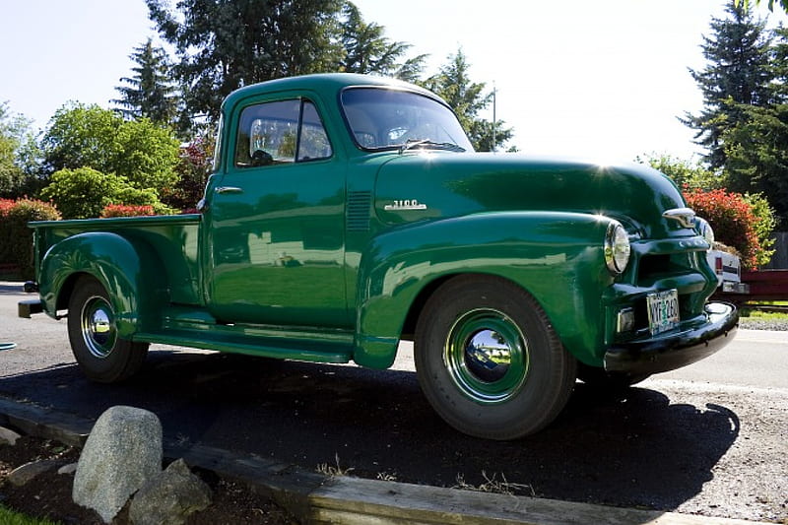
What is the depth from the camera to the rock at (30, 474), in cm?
363.5
